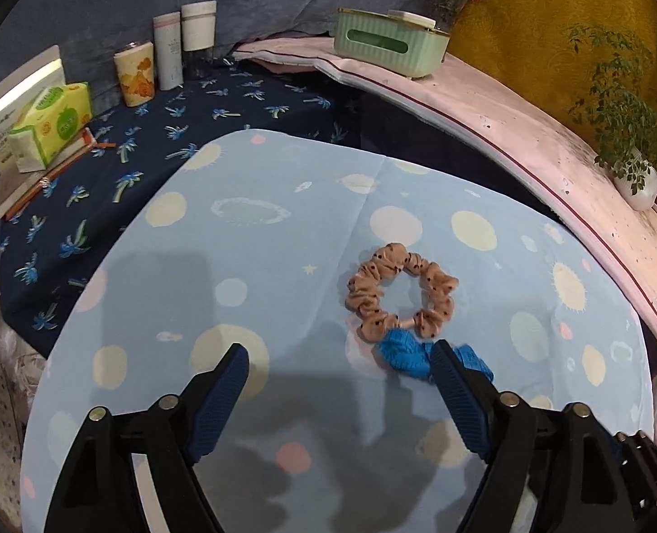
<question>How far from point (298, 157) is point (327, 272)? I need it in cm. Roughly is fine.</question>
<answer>~16 centimeters</answer>
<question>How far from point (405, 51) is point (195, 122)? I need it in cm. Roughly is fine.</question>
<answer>~36 centimeters</answer>
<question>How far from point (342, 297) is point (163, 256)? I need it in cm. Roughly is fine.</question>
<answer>~15 centimeters</answer>
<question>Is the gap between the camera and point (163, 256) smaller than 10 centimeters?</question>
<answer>nope</answer>
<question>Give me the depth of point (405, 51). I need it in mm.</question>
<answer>~348 millimeters</answer>
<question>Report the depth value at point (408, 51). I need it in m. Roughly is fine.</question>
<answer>~0.34 meters</answer>
